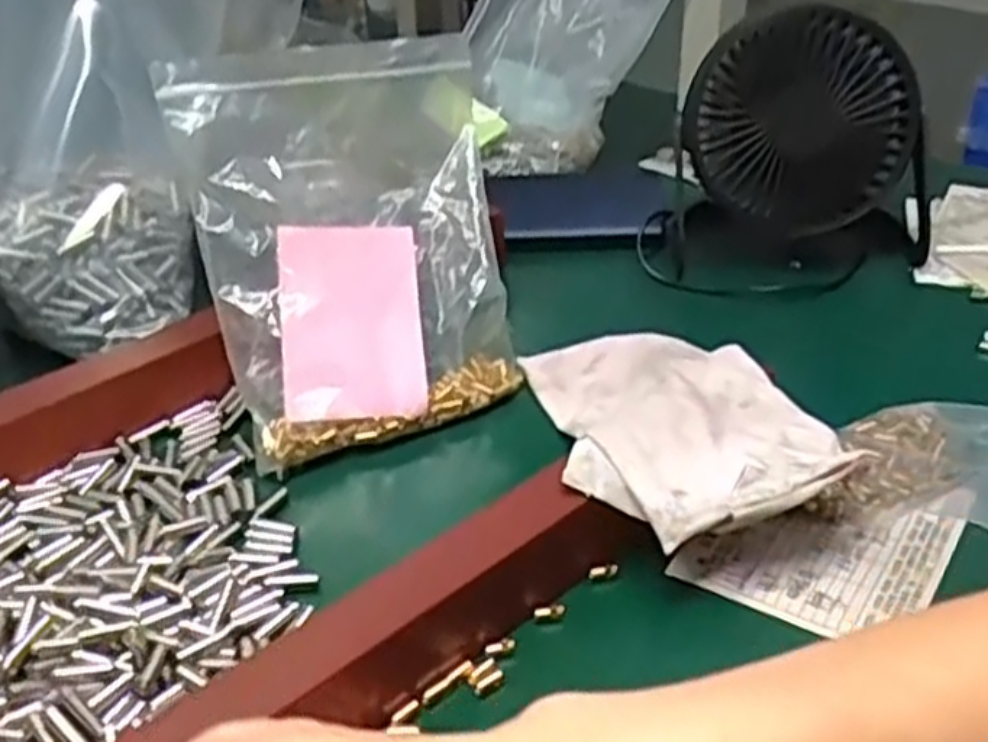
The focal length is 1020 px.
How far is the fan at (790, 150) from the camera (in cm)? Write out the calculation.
Endpoints: (809, 3), (807, 237)
Actual size: about 14.0 cm
Size in pixels = sqrt((809 - 807)^2 + (237 - 3)^2) = 234 px
Depth = focal length * actual size / size in pixels = 1020 * 14.0 / 234 = 61.0 cm
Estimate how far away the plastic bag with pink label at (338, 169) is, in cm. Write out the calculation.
Endpoints: (305, 46), (410, 435)
Actual size: about 19.1 cm
Size in pixels = sqrt((410 - 305)^2 + (435 - 46)^2) = 403 px
Depth = focal length * actual size / size in pixels = 1020 * 19.1 / 403 = 48.3 cm
